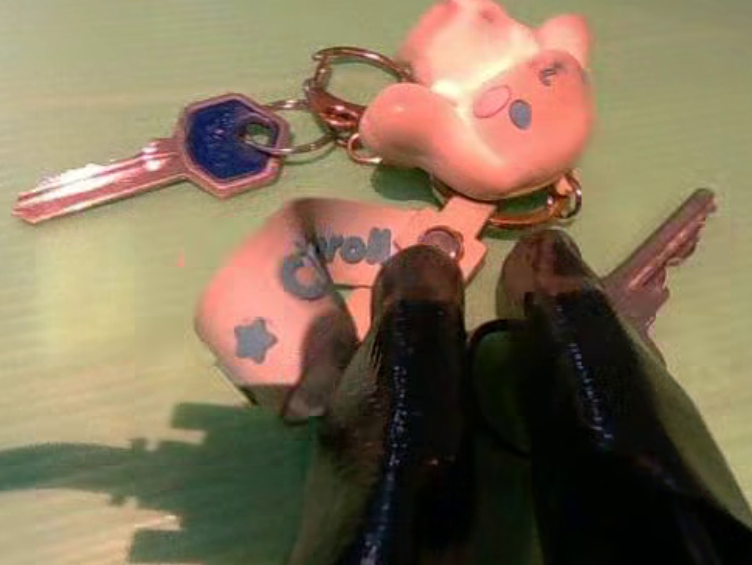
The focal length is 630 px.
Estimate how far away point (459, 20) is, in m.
0.125
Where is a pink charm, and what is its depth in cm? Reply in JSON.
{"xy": [496, 118], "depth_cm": 11.6}
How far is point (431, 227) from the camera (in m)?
0.119
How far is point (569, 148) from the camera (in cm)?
12.1
